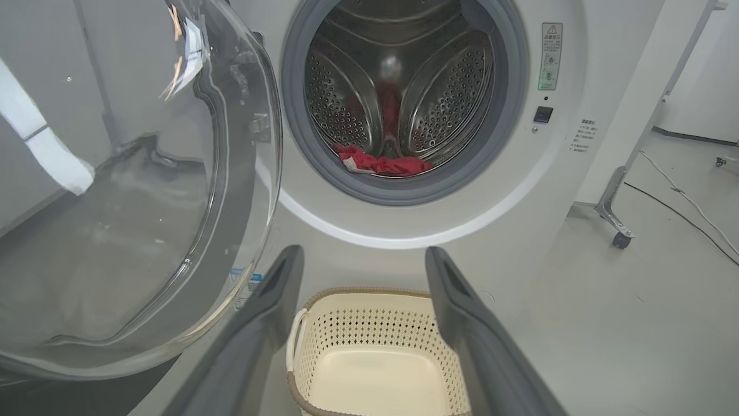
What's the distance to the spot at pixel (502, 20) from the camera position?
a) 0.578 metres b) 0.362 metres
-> b
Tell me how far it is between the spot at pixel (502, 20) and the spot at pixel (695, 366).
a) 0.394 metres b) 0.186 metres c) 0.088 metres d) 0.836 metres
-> d
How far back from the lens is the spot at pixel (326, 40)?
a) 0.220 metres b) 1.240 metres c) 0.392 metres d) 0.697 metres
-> d
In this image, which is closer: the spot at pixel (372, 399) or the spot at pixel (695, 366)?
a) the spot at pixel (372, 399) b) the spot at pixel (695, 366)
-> a
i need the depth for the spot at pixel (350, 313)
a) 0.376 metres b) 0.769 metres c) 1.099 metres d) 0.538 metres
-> d
